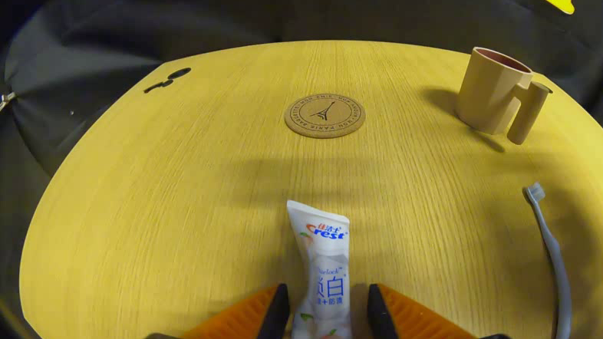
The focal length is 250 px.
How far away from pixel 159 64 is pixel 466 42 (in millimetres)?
732

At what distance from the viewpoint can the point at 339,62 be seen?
1.210ft

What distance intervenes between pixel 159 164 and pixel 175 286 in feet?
0.486

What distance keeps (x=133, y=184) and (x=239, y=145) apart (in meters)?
0.128

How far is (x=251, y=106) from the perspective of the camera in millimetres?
289

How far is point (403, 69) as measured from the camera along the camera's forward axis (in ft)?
1.131

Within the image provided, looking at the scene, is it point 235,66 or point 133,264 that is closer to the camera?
point 133,264

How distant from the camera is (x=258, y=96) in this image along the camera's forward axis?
306mm

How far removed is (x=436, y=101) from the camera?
0.273m

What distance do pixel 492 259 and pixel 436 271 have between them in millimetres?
51

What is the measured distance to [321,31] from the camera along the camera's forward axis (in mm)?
448

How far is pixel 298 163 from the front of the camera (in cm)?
21.3

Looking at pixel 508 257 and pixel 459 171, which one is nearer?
pixel 508 257

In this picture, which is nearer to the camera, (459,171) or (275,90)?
(459,171)

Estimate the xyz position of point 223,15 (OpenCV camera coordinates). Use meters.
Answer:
(-0.176, -0.370, 0.403)

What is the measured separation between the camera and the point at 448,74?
0.337 meters

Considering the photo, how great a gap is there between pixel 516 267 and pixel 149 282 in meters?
0.285

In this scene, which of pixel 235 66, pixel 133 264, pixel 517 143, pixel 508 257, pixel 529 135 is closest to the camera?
pixel 508 257

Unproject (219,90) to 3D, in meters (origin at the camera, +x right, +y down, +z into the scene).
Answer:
(-0.124, -0.132, 0.333)

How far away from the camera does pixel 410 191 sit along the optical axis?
181 mm

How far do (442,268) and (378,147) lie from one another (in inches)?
5.24

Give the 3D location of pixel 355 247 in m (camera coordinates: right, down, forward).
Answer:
(0.035, 0.059, 0.153)

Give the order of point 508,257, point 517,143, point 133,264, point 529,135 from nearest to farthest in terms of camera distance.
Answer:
1. point 508,257
2. point 133,264
3. point 517,143
4. point 529,135
